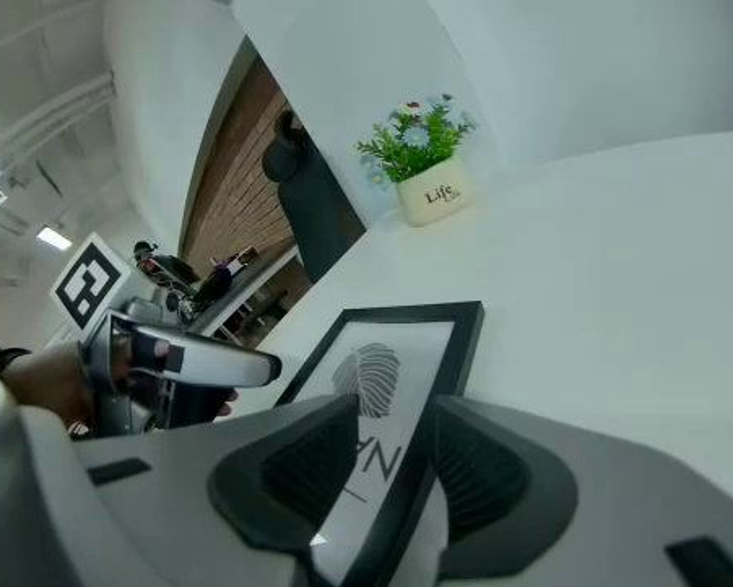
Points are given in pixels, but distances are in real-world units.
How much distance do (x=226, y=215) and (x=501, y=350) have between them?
2039 millimetres

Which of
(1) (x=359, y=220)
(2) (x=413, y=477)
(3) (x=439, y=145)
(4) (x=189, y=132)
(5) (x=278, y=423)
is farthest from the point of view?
(4) (x=189, y=132)

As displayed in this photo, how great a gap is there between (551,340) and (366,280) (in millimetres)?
245

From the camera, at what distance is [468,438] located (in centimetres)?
7.8

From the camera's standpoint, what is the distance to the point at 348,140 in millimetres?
509

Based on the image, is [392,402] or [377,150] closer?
[392,402]

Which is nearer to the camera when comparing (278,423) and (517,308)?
(278,423)

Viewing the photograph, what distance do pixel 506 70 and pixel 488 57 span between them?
0.035m

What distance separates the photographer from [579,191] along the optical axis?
8.28 inches

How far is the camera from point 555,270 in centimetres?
16.0

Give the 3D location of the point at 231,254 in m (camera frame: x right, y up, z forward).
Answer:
(-1.317, 0.365, 2.261)

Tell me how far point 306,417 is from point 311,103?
0.648 meters

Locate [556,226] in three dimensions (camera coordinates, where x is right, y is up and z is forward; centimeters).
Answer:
(18.5, 6.4, 19.3)

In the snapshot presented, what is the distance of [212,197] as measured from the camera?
164.0 cm

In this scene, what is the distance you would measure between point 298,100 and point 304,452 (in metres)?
0.692

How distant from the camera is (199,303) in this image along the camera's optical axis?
1.161 m

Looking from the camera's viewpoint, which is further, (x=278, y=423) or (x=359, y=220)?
(x=359, y=220)

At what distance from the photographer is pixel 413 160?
311mm

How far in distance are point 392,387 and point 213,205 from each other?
6.979 feet

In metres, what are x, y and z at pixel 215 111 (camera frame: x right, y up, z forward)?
(-0.653, 0.740, 0.806)

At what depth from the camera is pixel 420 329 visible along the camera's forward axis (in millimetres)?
194

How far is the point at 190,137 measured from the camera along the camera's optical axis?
39.34 inches

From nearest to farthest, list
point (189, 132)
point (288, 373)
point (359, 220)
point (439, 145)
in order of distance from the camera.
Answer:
point (288, 373)
point (439, 145)
point (359, 220)
point (189, 132)
